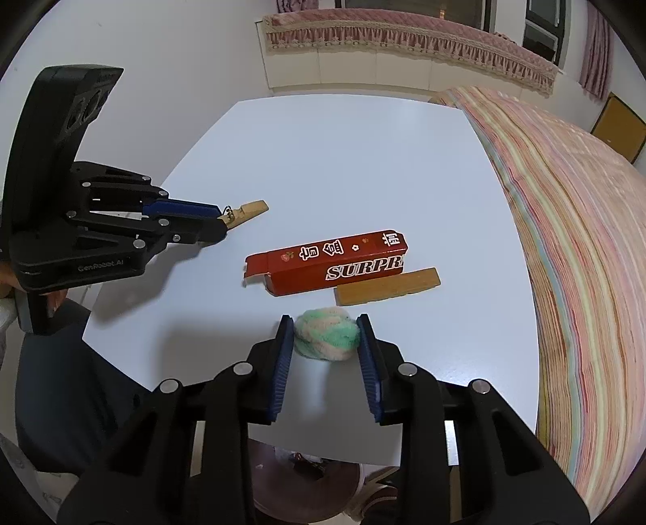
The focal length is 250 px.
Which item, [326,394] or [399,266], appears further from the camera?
[399,266]

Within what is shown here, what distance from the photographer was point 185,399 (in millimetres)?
65

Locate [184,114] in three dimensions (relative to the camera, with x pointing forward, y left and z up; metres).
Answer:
(0.653, 0.482, 0.514)

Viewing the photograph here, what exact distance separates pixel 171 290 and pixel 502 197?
27.5cm

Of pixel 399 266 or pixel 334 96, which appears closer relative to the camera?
pixel 399 266

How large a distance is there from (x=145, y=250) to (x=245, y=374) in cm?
8.2

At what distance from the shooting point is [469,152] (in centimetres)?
20.8

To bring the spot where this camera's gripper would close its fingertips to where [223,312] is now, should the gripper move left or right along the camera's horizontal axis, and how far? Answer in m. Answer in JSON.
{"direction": "left", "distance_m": 0.061}

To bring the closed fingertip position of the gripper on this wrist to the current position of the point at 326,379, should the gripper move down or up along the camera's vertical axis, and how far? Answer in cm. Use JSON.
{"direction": "down", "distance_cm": 2.3}

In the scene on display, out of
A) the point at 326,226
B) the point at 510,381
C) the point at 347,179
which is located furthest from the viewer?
the point at 347,179

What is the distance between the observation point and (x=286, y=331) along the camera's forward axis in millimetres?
106

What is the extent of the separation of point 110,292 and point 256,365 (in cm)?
17.2

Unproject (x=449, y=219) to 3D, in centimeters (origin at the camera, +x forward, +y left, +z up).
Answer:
(16.4, -9.2, 3.2)

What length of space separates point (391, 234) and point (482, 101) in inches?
27.98

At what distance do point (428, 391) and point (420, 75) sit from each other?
1.641 meters

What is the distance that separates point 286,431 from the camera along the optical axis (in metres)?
0.103

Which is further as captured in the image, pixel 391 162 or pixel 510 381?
pixel 391 162

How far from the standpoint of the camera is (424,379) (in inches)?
2.80

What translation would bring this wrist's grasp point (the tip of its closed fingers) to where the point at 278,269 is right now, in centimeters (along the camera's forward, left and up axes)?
(0.5, 2.6, 3.2)

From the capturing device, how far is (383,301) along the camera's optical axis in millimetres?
136

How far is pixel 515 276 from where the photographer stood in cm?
13.4

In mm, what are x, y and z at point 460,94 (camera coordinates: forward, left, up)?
(551, -425, 520)

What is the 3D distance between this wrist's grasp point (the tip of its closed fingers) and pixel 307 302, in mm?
20

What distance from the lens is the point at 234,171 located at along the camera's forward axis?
0.698ft

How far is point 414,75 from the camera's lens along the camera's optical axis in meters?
1.102

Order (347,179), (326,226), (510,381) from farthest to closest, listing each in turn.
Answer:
(347,179), (326,226), (510,381)

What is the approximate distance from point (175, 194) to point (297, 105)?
19.6cm
